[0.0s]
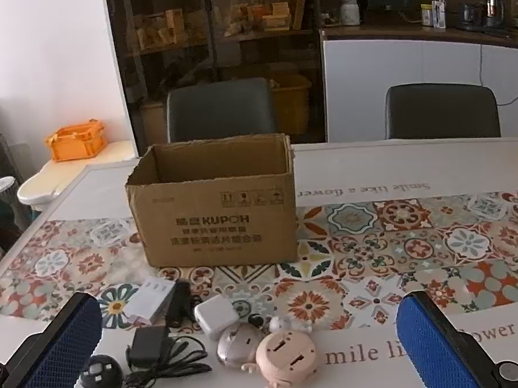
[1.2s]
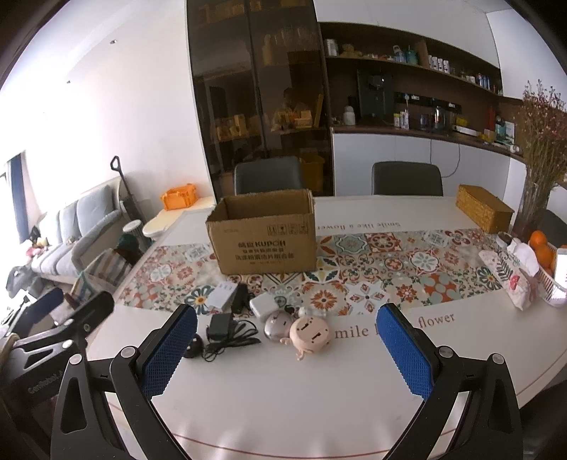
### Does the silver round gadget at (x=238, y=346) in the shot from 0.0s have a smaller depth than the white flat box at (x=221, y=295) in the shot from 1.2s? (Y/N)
Y

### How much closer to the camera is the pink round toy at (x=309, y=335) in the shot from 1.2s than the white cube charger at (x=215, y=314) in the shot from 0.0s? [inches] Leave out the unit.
3.6

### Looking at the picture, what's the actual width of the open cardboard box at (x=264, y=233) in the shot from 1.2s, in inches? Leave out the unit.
9.1

